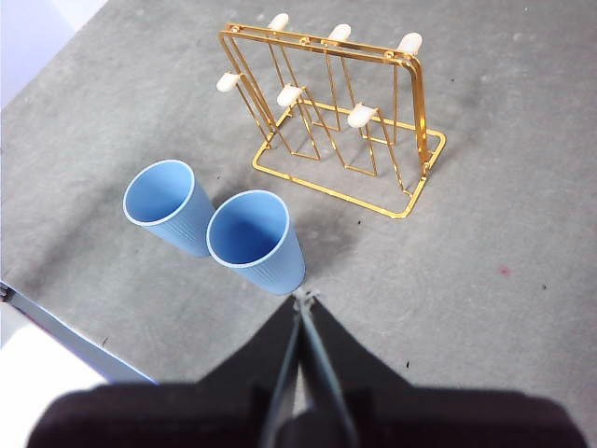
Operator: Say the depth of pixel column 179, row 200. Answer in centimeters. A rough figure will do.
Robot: about 51 cm
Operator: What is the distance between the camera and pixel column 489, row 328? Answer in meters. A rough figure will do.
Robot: about 0.39 m
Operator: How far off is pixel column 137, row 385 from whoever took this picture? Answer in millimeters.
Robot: about 57 mm
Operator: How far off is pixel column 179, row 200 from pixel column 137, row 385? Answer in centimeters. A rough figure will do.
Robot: about 47 cm
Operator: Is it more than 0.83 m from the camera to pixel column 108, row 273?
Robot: no
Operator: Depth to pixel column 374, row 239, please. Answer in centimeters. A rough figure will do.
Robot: about 47 cm
